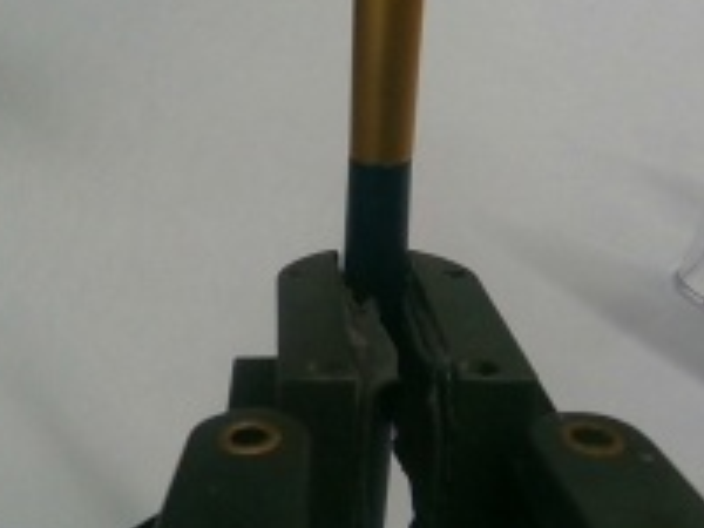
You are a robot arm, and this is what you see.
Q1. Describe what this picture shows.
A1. A dark two-fingered gripper holds a slim gold and dark blue rod upright above a plain pale surface, with the edge of something clear visible at the far right.

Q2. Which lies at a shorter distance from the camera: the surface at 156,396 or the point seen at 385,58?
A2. the point seen at 385,58

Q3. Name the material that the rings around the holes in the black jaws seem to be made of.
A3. Brass-coloured metal.

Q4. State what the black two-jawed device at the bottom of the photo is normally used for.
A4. It is used for gripping and holding objects.

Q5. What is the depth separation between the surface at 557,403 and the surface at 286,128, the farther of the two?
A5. 8.6 cm

